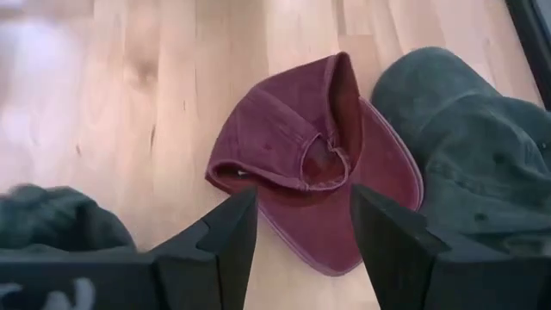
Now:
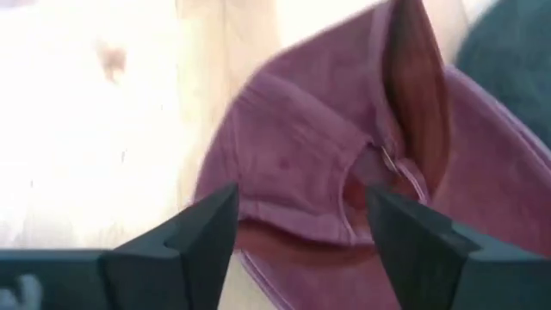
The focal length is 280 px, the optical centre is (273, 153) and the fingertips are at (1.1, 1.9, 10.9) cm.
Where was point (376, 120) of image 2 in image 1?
[323, 123]
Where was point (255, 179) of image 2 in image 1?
[248, 154]
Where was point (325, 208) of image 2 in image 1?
[292, 174]
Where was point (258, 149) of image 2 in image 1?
[251, 136]
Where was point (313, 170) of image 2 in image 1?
[286, 150]
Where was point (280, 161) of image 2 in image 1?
[265, 144]
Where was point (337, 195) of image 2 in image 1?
[299, 166]
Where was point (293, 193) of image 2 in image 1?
[272, 163]
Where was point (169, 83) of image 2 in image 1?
[189, 88]
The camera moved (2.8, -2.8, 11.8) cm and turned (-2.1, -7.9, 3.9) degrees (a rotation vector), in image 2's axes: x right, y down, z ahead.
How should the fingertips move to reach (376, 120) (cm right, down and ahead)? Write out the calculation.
In image 1: (323, 123)
Lens distortion: small, but the point shifts too little to triangulate reliably
Estimated depth ≈ 18.3 cm
Right of the camera = (x - centre x) × depth / focal length = (376 - 273) × 18.3 / 280 = 6.7 cm
Down from the camera = (y - centre y) × depth / focal length = (120 - 153) × 18.3 / 280 = -2.2 cm
Offset = (right, down, depth) - fingertips = (6.7, -2.2, 18.3) - (1.1, 1.9, 10.9) = (5.6, -4.1, 7.4) cm
Between the fingers? no
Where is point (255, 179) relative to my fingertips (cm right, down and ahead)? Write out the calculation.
In image 1: (248, 154)
Lens distortion: small
Corrected for the turn = (248, 154) rotated by (2.1, 7.9, -3.9) degrees = (286, 144)
Shift in y = 144 - 179 = -35 px
Pixels from centre = 144 - 153 = -9 px
Depth = (focal length × move down - pixels from centre × move ahead) / shift = (280 × (-2.8) - (-9) × 11.8) / (-35) = (-784 - (-106.2)) / (-35) = -677.8 / (-35) = 19.4 cm
Right of the camera = (x - centre x) × depth / focal length = (255 - 273) × 19.4 / 280 = -1.2 cm
Down from the camera = (y - centre y) × depth / focal length = (179 - 153) × 19.4 / 280 = 1.8 cm
Offset = (right, down, depth) - fingertips = (-1.2, 1.8, 19.4) - (1.1, 1.9, 10.9) = (-2.3, -0.1, 8.5) cm
Between the fingers? no
